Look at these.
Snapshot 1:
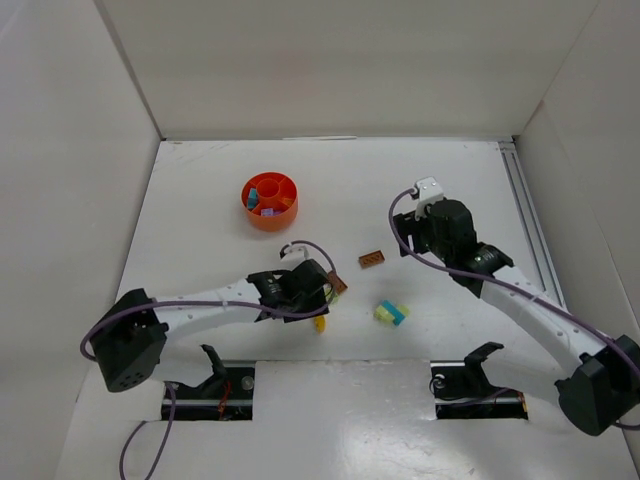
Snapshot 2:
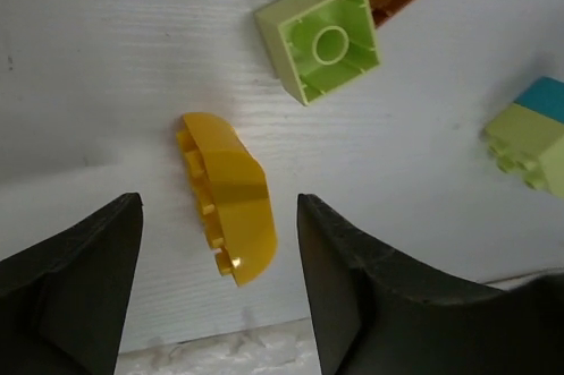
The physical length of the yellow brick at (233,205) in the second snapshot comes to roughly 0.065 m.
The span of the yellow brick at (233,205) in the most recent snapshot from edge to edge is 0.025 m.
